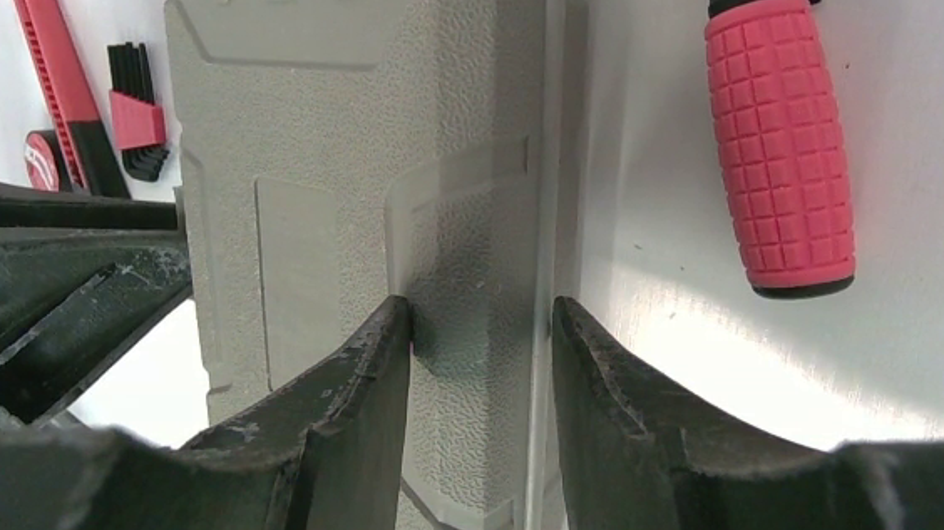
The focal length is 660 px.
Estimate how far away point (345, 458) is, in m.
0.075
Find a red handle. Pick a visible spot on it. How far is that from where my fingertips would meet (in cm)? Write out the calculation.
Where the fingertips would meet: pixel (484, 307), depth ≈ 14.9 cm
Red handle: pixel (772, 87), depth ≈ 11.7 cm
Forward = object depth - fingertip depth = 11.7 - 14.9 = -3.2 cm
Right of the fingertips ≈ 5.2 cm
Down from the fingertips ≈ -4.3 cm
Total distance = √(forward² + right² + down²) = √((-3.2)² + 5.2² + (-4.3)²) = 7.5 cm
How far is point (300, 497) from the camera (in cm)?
5.8
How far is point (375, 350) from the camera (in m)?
0.107
